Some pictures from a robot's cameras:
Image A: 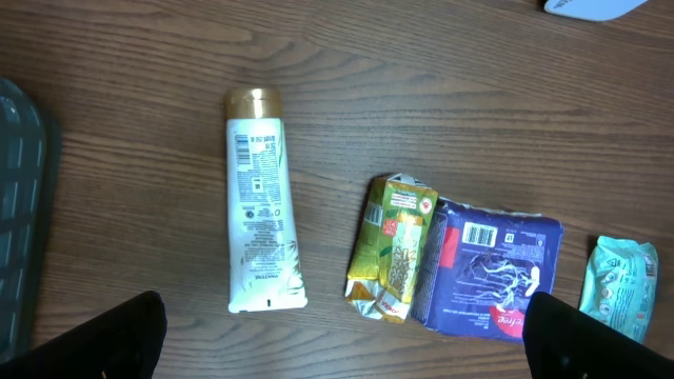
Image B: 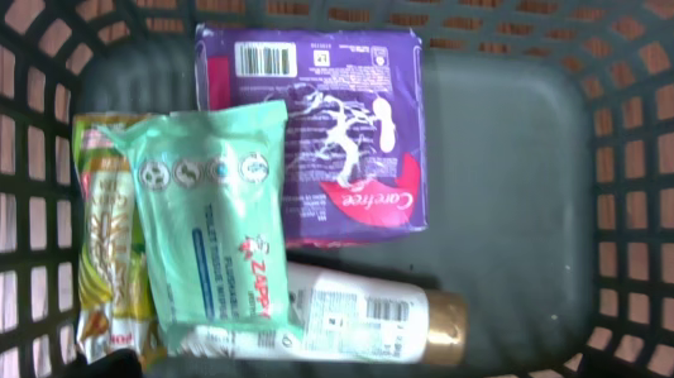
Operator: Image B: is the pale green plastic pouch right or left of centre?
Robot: left
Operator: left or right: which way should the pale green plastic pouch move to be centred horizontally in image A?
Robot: left
